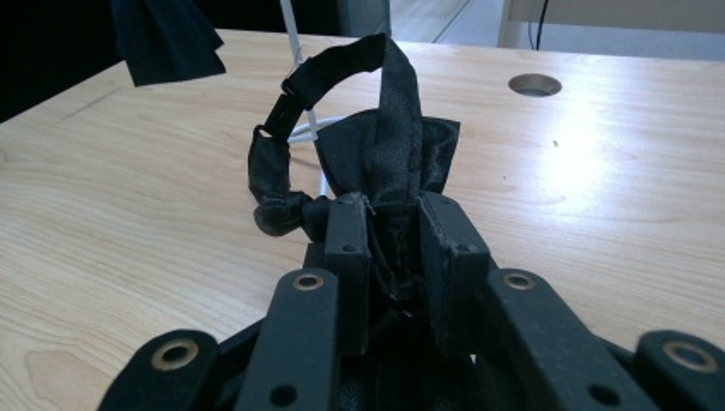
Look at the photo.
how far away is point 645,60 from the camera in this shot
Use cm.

38.0 cm or so.

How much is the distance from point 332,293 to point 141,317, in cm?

Straight line: 20.4 cm.

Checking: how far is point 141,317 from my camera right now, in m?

It's 0.219 m away.

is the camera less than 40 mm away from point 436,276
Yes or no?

No.

